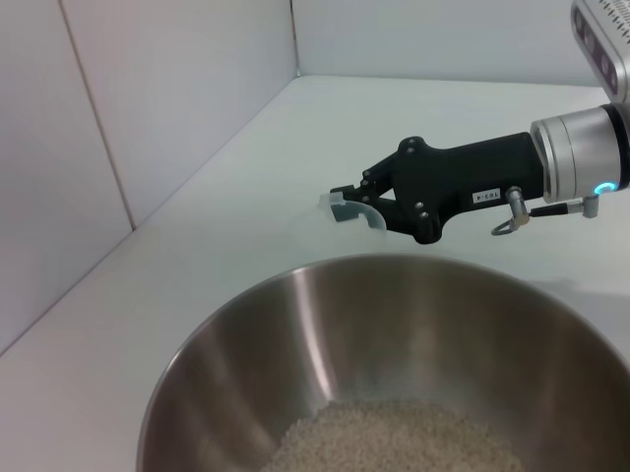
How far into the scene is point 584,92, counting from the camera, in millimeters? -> 700 millimeters
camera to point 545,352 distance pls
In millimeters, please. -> 313 millimeters
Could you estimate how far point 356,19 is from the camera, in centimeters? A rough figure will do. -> 77 centimeters
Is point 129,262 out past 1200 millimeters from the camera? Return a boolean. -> false
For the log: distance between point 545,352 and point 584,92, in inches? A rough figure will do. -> 19 inches
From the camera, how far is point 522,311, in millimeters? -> 321 millimeters
